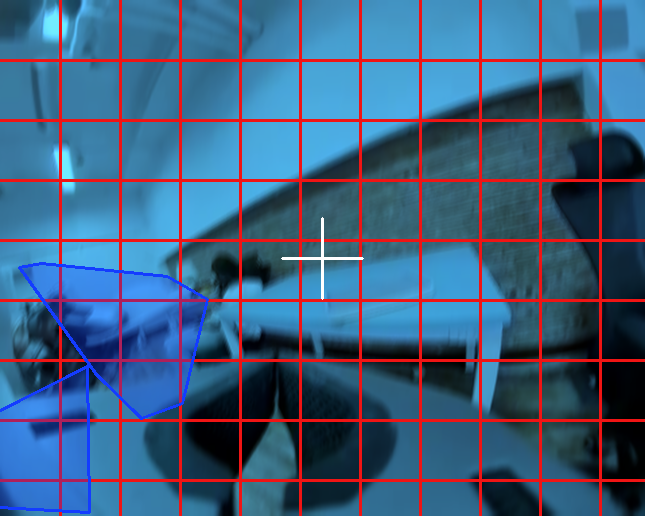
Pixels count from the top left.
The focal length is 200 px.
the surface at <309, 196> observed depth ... 4.8 ft
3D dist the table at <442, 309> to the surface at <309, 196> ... 3.9 ft
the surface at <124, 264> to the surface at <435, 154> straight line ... 16.6 ft
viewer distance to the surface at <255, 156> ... 4.8 ft
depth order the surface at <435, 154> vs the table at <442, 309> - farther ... the surface at <435, 154>
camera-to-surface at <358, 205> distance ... 4.2 ft
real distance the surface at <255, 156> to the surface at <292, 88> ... 1.9 ft
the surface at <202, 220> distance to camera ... 6.8 ft
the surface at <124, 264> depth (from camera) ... 9.7 ft
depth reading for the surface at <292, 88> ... 3.7 ft
